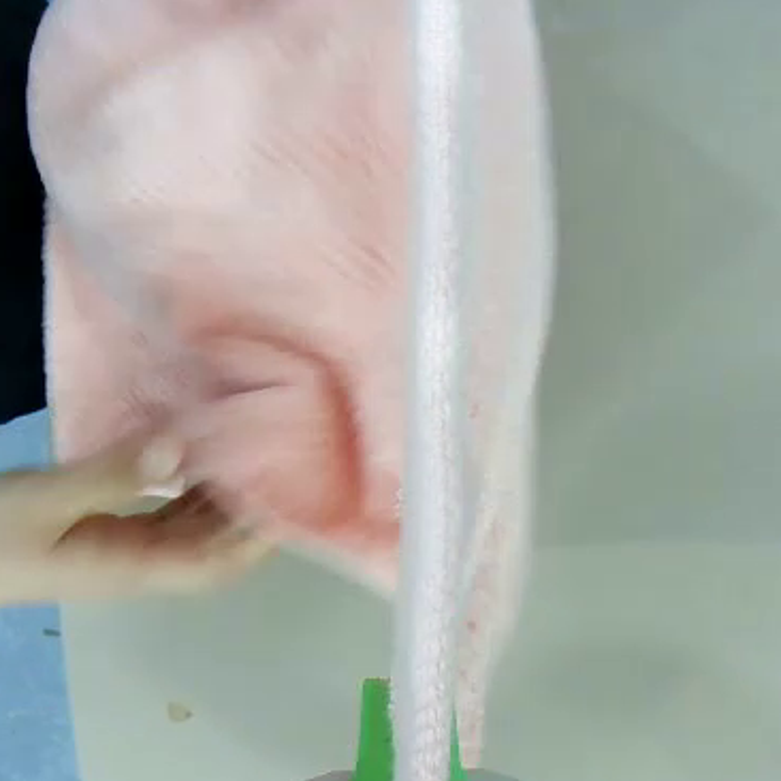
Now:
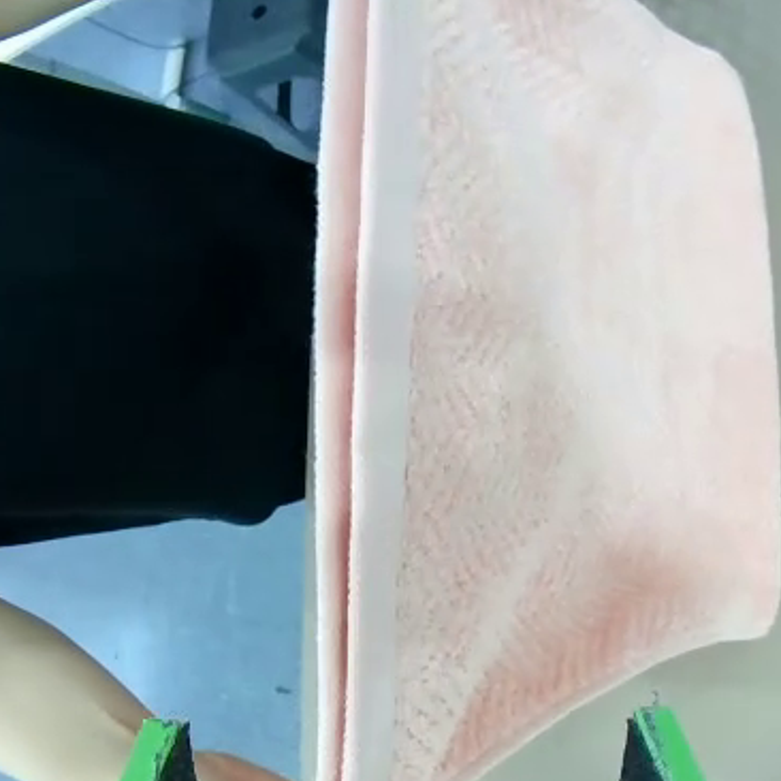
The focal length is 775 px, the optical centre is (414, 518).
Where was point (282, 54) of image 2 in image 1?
out of view
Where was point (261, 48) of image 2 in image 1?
out of view
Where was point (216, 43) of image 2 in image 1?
out of view
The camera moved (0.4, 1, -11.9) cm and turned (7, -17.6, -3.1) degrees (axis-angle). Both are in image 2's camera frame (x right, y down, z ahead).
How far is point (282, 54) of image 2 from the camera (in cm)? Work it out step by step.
Same point in image 1: out of view, so can't triangulate
Depth by eye ≈ 125.2 cm
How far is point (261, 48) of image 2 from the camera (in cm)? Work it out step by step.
Same point in image 1: out of view, so can't triangulate
Depth by eye ≈ 126.2 cm
